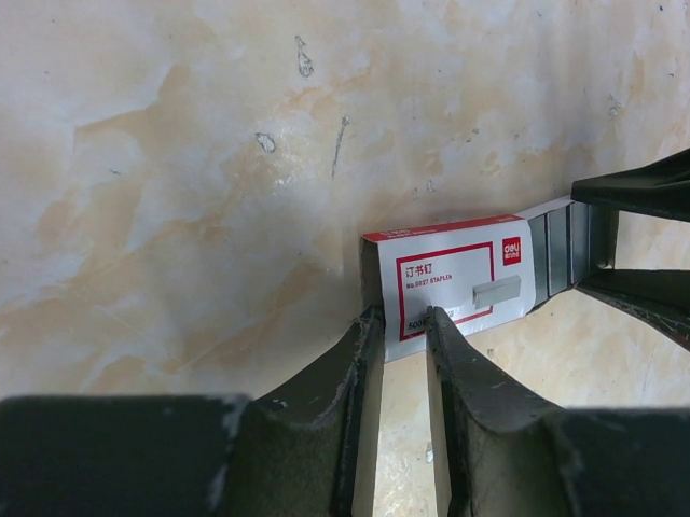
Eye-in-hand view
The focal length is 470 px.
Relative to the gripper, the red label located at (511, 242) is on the right.
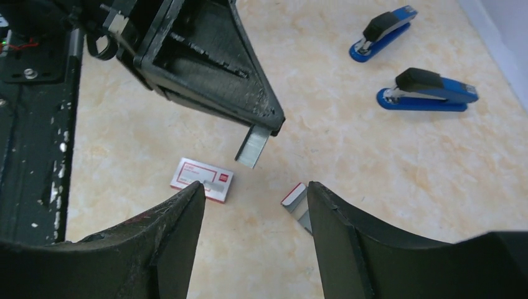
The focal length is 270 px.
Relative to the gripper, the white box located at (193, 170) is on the left.
